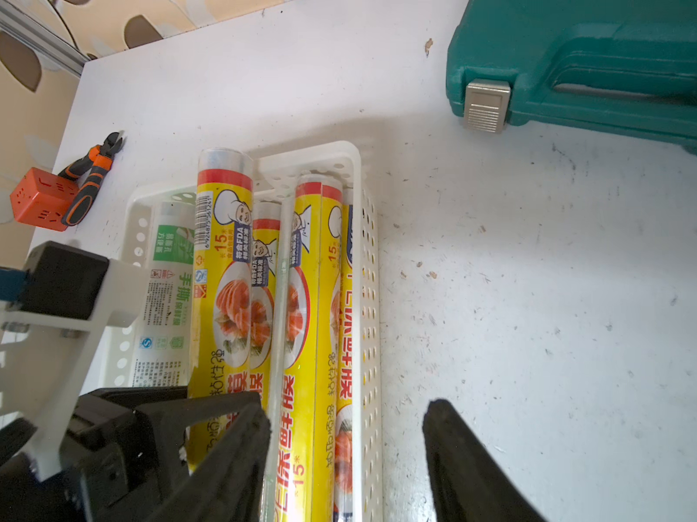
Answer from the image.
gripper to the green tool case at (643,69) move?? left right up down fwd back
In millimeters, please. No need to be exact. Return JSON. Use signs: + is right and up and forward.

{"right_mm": 199, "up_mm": 105, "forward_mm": 163}

